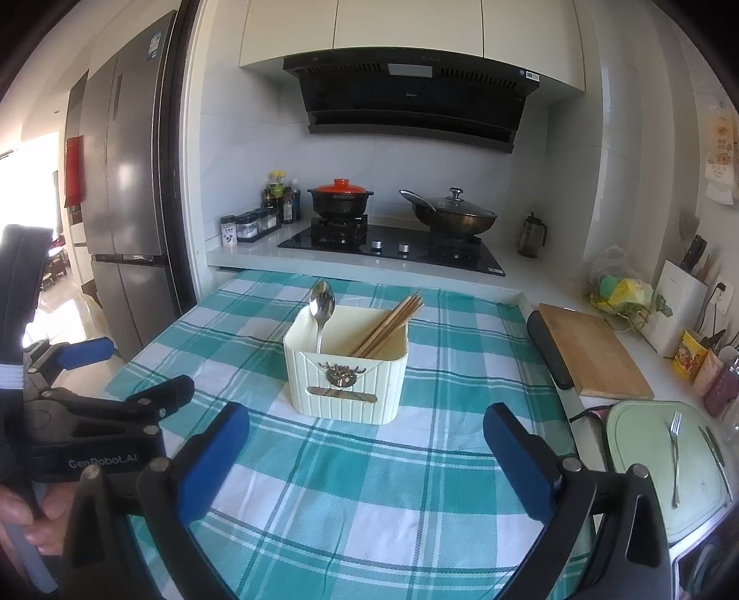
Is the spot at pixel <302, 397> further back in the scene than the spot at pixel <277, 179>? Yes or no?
no
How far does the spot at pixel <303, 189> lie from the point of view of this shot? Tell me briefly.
Approximately 49.5 inches.
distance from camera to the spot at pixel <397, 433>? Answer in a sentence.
I'd say 15.2 inches.
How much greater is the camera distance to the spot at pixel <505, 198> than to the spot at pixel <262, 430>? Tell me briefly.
About 28.1 inches.
